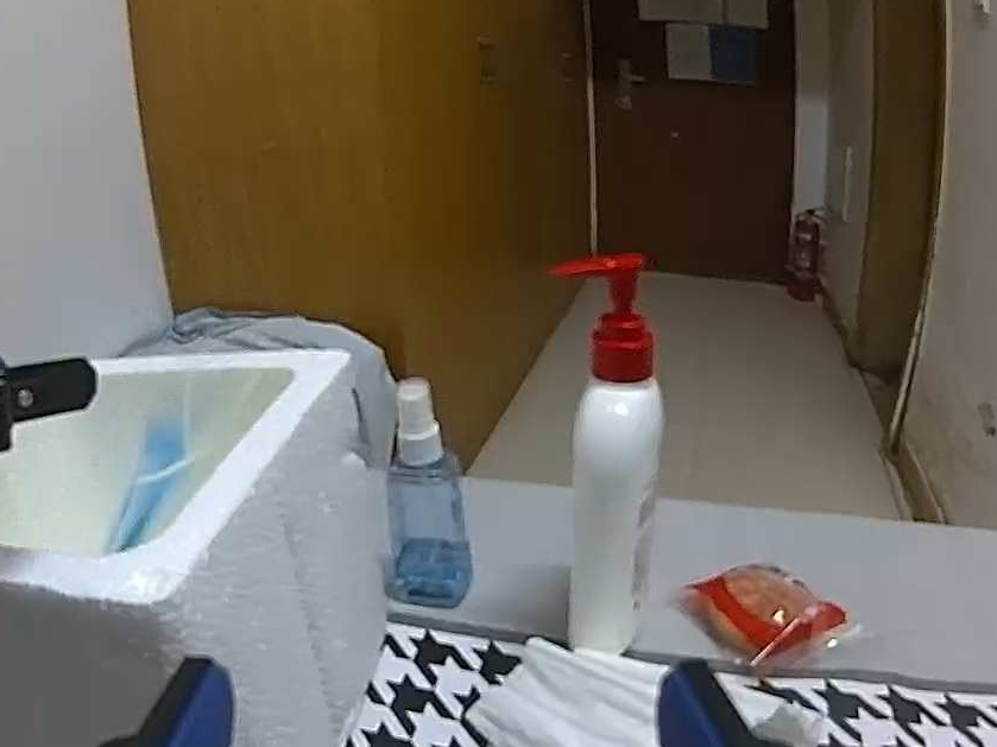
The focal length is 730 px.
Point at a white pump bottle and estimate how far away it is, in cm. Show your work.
Position in the image: (616, 504)
Opposite edges: (573, 453), (660, 451)
Apparent size = sqrt((660 - 573)^2 + (453 - 451)^2) = 87 px
Actual size: about 3.8 cm
Depth = focal length * actual size / apparent size = 730 * 3.8 / 87 = 31.9 cm
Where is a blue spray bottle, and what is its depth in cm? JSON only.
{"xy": [428, 504], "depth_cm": 38.2}
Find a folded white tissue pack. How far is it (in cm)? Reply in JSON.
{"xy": [580, 729], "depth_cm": 28.4}
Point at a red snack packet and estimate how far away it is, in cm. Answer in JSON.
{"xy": [770, 611], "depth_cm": 34.3}
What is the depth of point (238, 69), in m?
1.254
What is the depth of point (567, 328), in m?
2.941
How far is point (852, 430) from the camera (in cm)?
206.2
